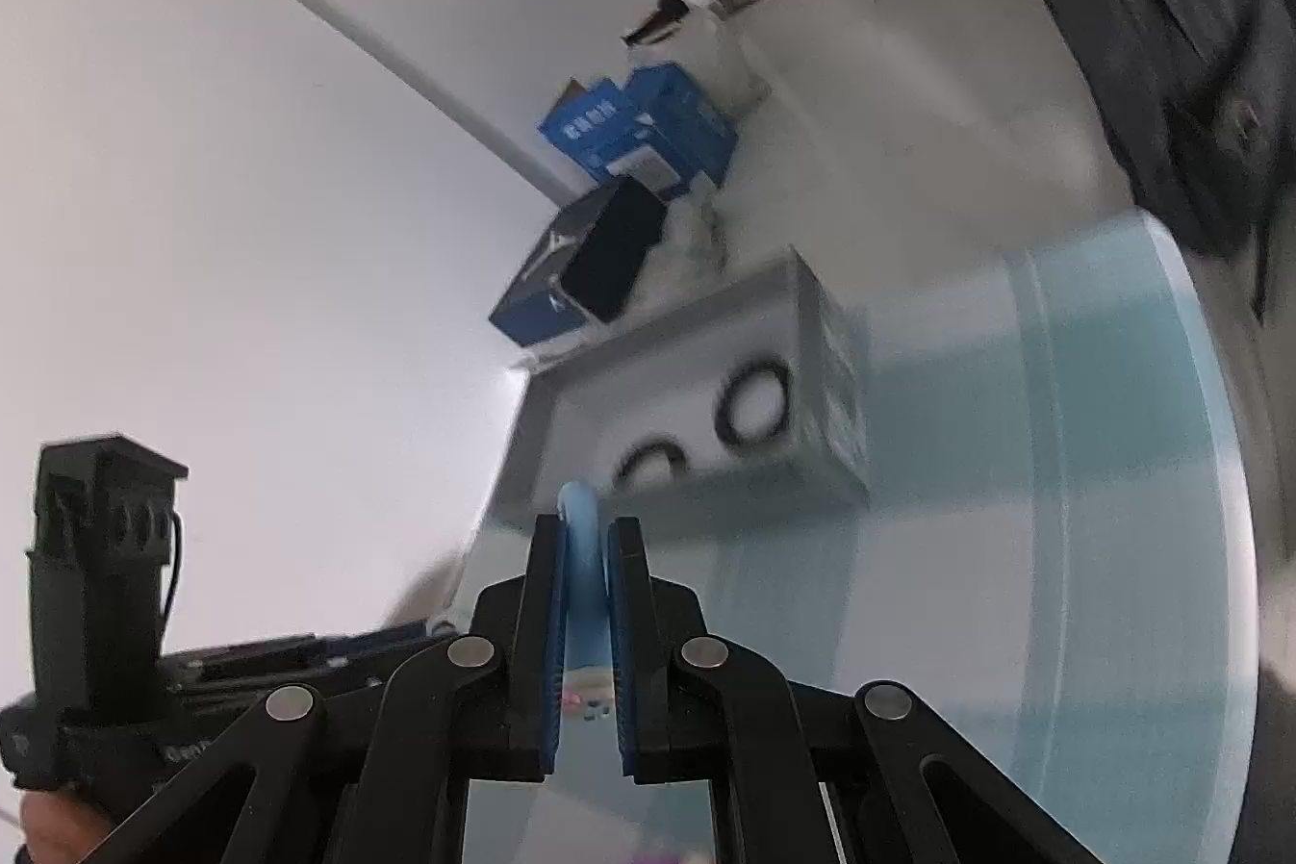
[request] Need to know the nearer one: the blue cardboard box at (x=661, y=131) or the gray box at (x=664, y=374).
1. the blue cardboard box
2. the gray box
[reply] 2
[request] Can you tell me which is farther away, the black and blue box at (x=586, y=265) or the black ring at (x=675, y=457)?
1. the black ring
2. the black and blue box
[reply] 2
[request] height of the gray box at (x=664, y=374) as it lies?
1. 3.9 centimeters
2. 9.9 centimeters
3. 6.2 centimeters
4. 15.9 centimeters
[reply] 3
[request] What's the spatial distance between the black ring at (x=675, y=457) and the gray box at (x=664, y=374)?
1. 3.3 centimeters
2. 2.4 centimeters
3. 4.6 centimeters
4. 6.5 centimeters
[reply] 3
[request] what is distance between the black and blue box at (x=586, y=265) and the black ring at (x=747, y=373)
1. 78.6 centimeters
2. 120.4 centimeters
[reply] 1
